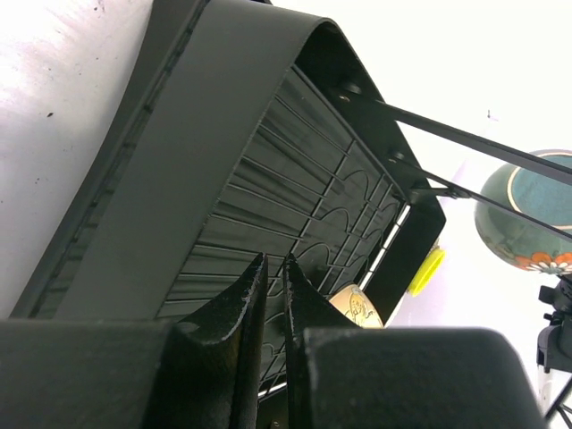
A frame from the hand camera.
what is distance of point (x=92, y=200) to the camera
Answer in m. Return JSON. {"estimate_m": 0.153}
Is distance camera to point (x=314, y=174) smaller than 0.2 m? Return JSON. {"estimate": false}
